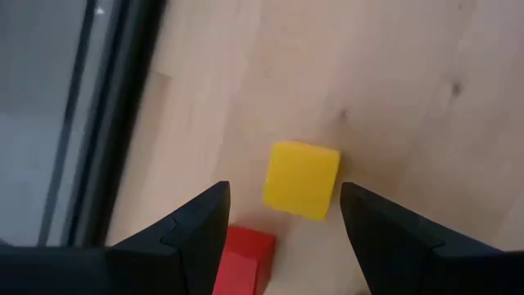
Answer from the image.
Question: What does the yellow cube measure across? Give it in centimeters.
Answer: 2.8

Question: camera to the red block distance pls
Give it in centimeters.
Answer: 12.5

